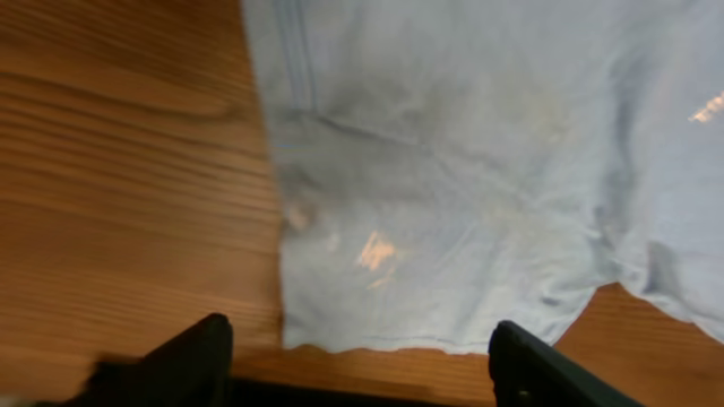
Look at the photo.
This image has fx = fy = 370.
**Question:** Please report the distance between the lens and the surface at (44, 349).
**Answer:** 237 mm

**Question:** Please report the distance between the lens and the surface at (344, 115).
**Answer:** 163 mm

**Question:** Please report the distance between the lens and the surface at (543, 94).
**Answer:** 162 mm

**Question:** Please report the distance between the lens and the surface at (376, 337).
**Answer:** 251 mm

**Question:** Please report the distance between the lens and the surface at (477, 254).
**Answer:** 214 mm

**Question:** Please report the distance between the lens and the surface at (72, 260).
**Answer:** 197 mm

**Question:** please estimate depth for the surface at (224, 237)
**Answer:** 195 mm

